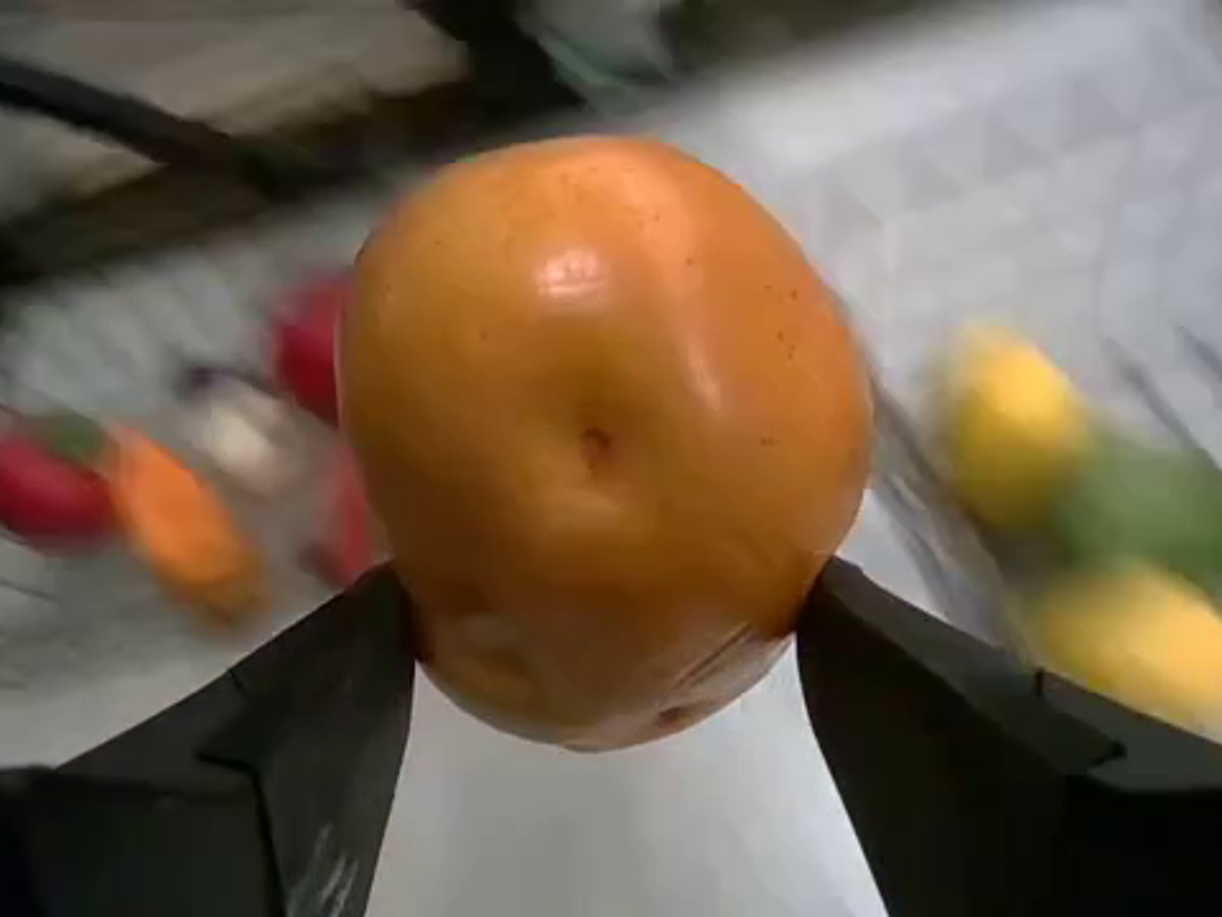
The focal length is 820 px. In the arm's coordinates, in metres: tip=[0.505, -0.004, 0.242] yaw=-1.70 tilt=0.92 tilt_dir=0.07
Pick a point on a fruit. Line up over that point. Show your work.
Fruit: pixel (604, 436)
Where the gripper would land: (601, 602)
Offset right in the picture: about 0.005 m
Offset up in the picture: about 0.006 m
Picture right, in the arm's axes = (cos(yaw), sin(yaw)) = (cos(-1.70), sin(-1.70)) = (-0.129, -0.992)
Picture up, in the arm's axes = (-sin(yaw), cos(yaw)) = (0.992, -0.129)
Move = offset right * picture right + offset up * picture up = 0.005 * (-0.129, -0.992) + 0.006 * (0.992, -0.129) = (0.005, -0.006) m
Goal = tip + move = (0.505, -0.004) + (0.005, -0.006) = (0.510, -0.010) m
Length of the move = sqrt(0.005^2 + (-0.006)^2) = 0.008 m
Lined up already (within 0.02 m)? 0.008 < 0.02, so yes
